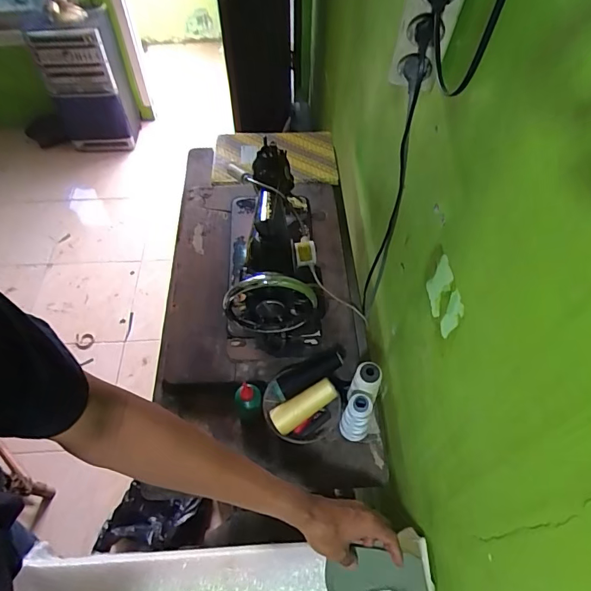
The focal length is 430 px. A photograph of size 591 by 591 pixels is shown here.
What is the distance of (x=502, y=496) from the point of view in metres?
0.403

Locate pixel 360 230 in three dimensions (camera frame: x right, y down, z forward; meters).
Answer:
(0.164, -0.164, 1.084)

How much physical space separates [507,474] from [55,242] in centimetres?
191.1

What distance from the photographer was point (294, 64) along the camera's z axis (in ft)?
7.426

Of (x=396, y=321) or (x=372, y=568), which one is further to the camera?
(x=396, y=321)

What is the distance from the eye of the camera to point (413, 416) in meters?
0.683

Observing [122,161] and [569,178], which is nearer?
[569,178]

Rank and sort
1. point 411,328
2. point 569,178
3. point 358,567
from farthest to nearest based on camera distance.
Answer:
point 411,328 > point 358,567 > point 569,178

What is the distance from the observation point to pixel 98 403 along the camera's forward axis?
39.6 cm

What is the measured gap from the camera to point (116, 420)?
1.351 feet

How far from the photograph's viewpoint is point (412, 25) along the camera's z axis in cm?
45.1

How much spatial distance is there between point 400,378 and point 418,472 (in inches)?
6.26

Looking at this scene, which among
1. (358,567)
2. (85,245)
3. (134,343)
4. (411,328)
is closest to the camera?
(358,567)

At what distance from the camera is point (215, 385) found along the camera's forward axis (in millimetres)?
743

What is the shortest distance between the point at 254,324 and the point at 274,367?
4.22 inches

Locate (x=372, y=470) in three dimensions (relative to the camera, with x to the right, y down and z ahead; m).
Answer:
(0.123, 0.281, 0.695)

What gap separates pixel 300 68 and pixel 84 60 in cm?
101.8

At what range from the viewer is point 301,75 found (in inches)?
86.60

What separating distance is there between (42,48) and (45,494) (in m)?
1.624

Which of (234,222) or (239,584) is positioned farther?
(234,222)

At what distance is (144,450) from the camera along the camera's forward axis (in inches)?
17.35

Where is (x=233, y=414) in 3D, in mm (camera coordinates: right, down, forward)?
(-104, 200, 726)

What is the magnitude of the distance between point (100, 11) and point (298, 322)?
178.8cm
